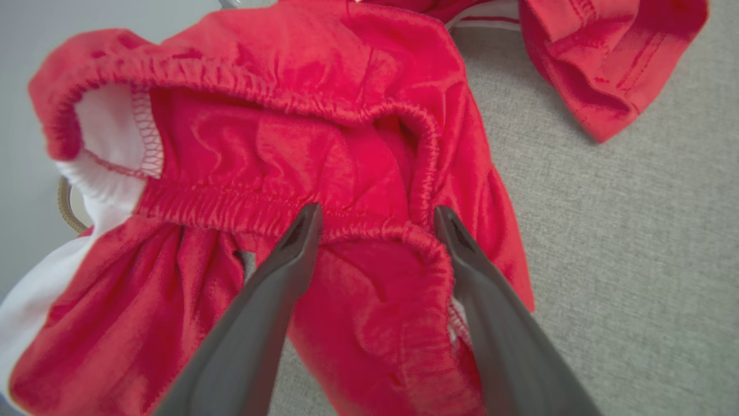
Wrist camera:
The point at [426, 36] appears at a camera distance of 140 mm.
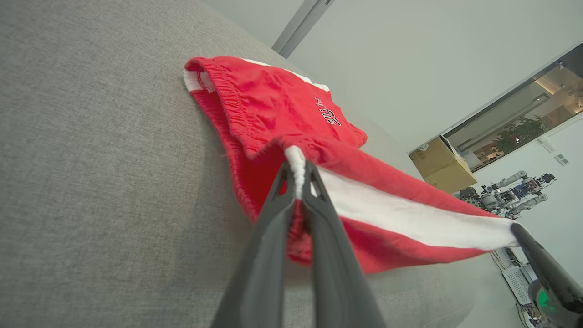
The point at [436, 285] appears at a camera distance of 320 mm.
